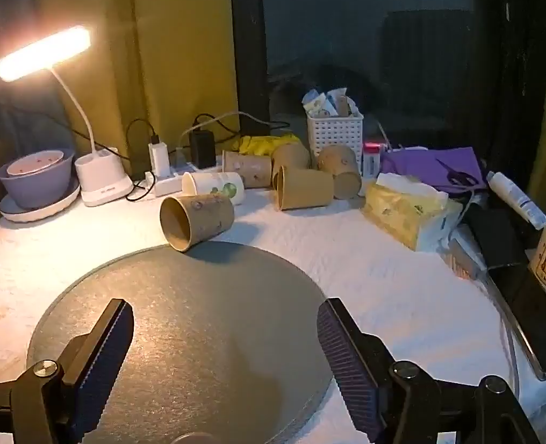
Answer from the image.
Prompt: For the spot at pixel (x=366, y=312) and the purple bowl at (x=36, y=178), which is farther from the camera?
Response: the purple bowl at (x=36, y=178)

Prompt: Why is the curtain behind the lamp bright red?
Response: It's yellow, not red.

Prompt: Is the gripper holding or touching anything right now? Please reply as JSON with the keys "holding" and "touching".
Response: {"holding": null, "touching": null}

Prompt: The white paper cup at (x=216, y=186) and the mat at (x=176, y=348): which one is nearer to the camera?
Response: the mat

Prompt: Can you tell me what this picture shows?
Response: It shows a robot gripper's two open black fingers over a white table with a dark round mat, with paper cups, a desk lamp, a white basket and other clutter towards the back.

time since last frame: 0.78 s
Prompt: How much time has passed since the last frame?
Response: It has been 0.78 s since the last frame.

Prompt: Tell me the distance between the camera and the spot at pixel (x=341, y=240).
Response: ~38.3 centimetres

